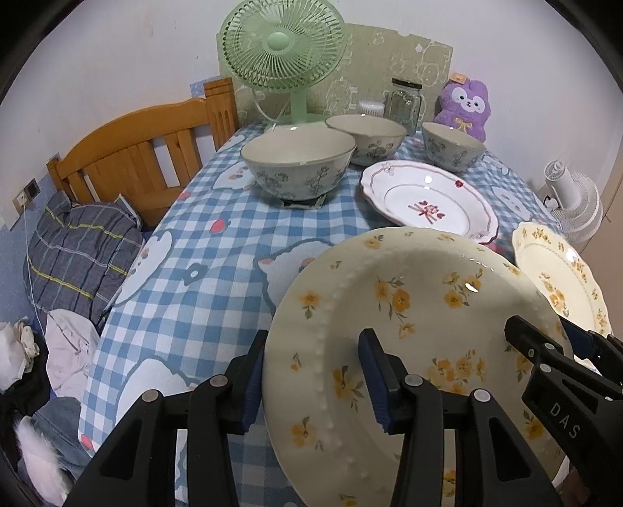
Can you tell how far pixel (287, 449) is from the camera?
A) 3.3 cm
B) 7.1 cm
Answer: B
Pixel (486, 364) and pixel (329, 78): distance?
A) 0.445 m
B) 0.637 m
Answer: B
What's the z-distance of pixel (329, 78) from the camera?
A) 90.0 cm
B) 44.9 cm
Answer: B
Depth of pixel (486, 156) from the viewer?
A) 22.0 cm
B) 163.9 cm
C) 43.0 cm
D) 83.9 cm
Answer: C
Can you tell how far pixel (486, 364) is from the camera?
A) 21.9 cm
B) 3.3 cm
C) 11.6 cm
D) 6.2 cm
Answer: C
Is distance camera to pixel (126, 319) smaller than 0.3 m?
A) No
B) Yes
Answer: B
